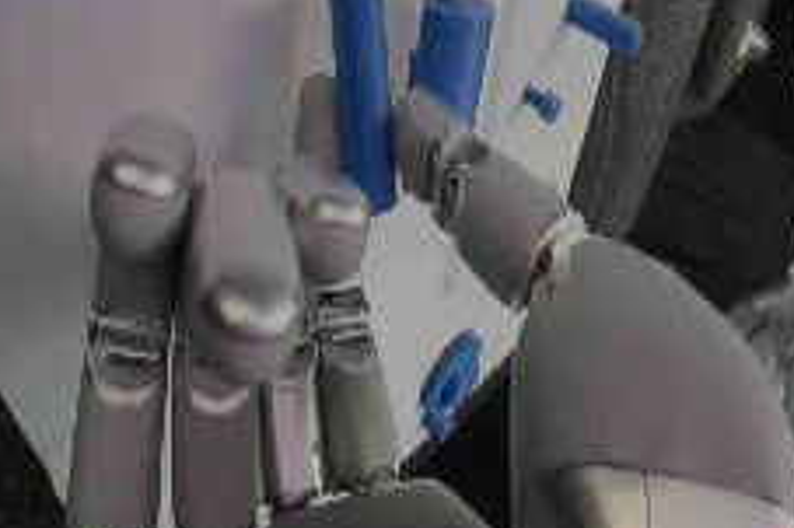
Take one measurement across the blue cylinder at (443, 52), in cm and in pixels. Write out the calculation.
True size ≈ 2.3 cm
Edges: (416, 48), (485, 60)
Apparent size = √((485 − 416)² + (60 − 48)²) = 70 px
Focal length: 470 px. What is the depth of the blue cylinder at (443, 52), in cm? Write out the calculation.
Distance from the camera = focal length × true size ÷ apparent size = 470 × 2.3 ÷ 70 = 15.4 cm
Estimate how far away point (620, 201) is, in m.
0.567
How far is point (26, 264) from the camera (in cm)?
10.1
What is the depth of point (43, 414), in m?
0.119
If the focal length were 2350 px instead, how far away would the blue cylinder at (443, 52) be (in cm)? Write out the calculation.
Distance from the camera = focal length × true size ÷ apparent size = 2350 × 2.3 ÷ 70 = 77.2 cm
